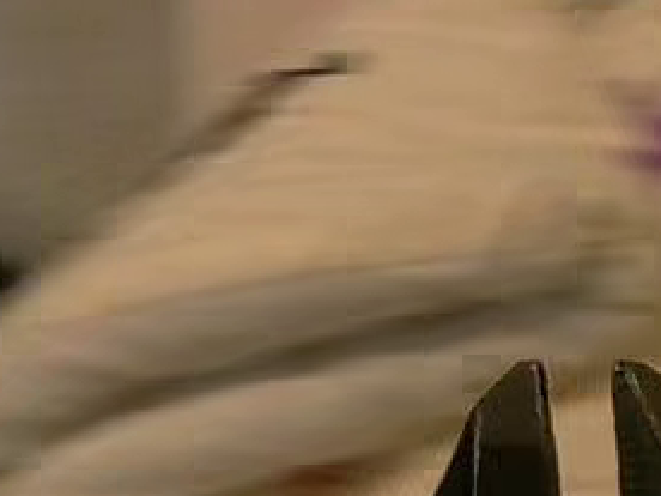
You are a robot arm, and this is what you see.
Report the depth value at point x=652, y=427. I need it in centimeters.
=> 8.8 cm
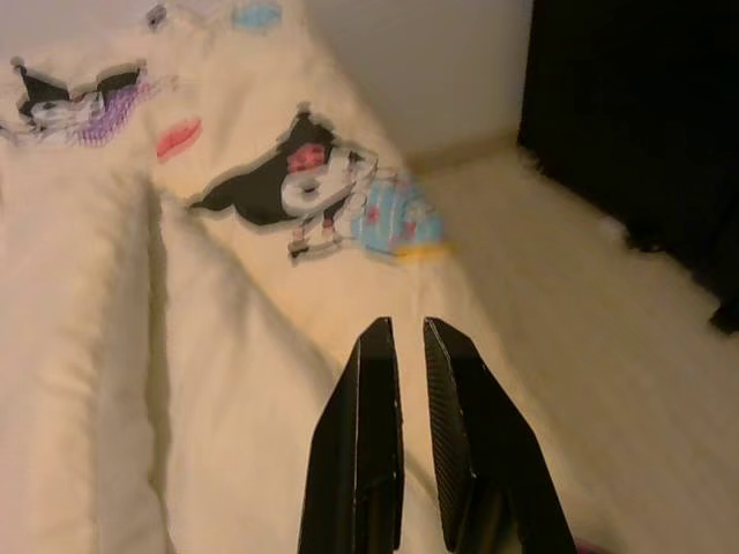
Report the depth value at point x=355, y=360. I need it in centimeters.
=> 8.8 cm
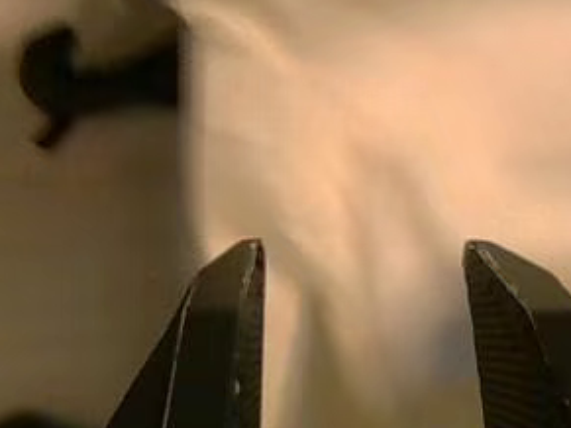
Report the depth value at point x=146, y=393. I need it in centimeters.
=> 8.2 cm
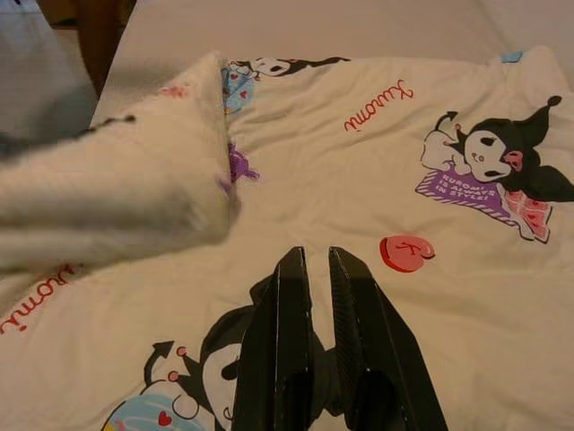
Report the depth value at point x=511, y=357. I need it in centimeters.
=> 38.7 cm
